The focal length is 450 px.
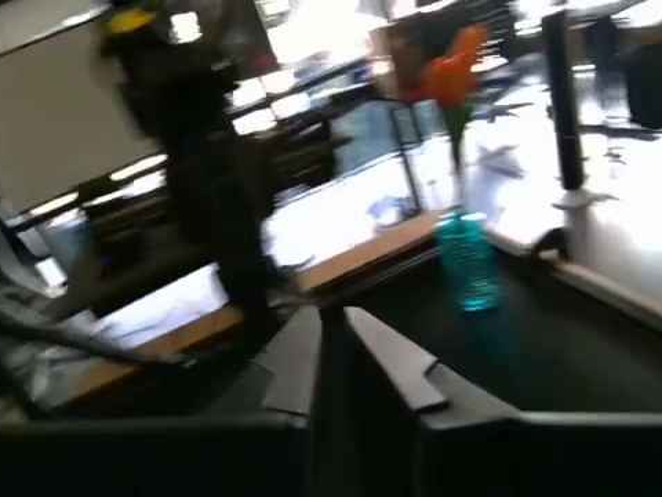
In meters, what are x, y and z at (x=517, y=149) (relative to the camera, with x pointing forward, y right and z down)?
(3.324, 1.332, -0.710)

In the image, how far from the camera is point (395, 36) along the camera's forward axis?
2281 millimetres

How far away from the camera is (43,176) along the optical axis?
285.5cm

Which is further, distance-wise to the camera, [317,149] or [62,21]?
[62,21]

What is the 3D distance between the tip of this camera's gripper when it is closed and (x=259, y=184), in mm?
209

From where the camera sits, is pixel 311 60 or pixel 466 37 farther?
pixel 311 60

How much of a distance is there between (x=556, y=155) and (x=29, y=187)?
3.221m

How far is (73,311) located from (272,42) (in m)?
0.743

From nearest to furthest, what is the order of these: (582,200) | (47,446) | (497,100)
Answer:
(47,446)
(582,200)
(497,100)

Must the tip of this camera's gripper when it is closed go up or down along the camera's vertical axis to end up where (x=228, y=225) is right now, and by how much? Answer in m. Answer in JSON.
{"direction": "up", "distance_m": 0.033}

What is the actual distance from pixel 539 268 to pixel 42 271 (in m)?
2.906

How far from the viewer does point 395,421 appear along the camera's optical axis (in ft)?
0.237

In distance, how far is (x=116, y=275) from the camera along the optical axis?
1002 mm

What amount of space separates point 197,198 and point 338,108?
2.543m

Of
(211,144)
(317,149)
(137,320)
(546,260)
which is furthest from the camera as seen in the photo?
(137,320)

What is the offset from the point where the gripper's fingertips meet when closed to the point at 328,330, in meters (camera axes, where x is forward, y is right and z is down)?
(0.555, -0.007, 0.102)

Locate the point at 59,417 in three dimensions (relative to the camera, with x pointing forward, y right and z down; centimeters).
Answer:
(64.7, -41.2, 25.7)

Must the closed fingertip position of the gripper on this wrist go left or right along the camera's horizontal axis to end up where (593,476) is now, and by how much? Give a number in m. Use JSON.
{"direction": "right", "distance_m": 0.019}

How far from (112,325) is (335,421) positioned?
0.655m

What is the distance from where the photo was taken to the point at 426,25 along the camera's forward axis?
89.78 inches

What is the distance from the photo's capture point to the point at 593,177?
2.638 m

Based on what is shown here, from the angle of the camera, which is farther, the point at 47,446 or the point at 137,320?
the point at 137,320

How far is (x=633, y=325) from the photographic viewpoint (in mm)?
501

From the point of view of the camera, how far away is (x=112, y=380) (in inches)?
27.65

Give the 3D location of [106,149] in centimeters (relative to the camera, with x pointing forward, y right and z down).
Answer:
(295.0, -153.7, -67.6)

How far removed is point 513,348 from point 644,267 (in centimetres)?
170.2

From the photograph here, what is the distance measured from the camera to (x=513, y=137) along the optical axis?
138.02 inches
